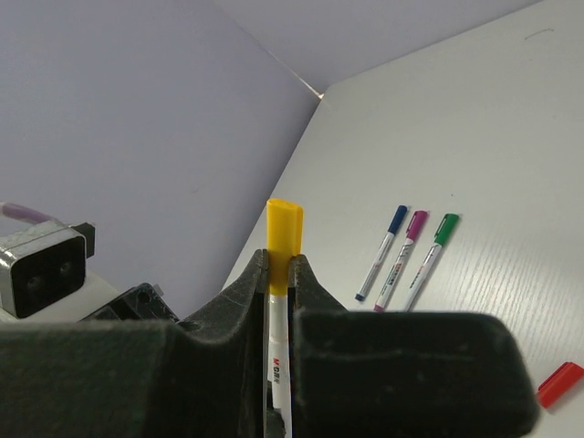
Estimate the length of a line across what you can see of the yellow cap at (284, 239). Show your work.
Actual size ≈ 3.7 cm
Edges: (283, 296), (285, 201)
Apparent size = sqrt((285 - 283)^2 + (296 - 201)^2) = 95 px
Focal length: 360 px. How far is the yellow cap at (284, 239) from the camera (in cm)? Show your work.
Depth = focal length * actual size / apparent size = 360 * 3.7 / 95 = 14.0 cm
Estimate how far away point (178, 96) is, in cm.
75.8
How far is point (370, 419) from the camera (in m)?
0.029
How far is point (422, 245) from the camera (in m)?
0.442
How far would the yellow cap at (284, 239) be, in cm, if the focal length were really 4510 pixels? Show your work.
Depth = focal length * actual size / apparent size = 4510 * 3.7 / 95 = 175.7 cm
